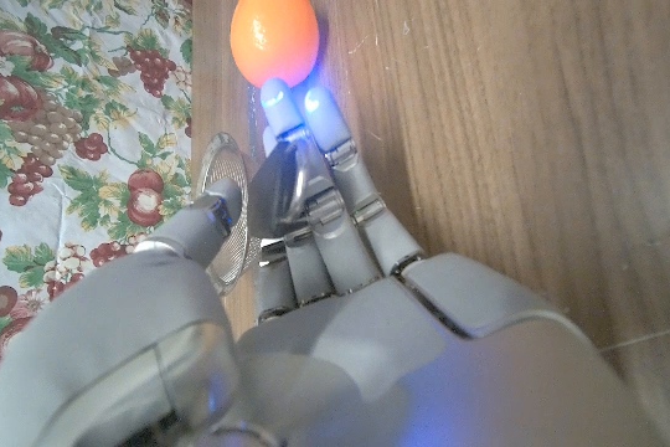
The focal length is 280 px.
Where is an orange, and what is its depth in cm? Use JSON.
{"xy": [274, 24], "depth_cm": 20.6}
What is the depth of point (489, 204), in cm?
13.4
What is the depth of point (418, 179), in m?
0.164
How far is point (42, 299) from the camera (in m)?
0.385
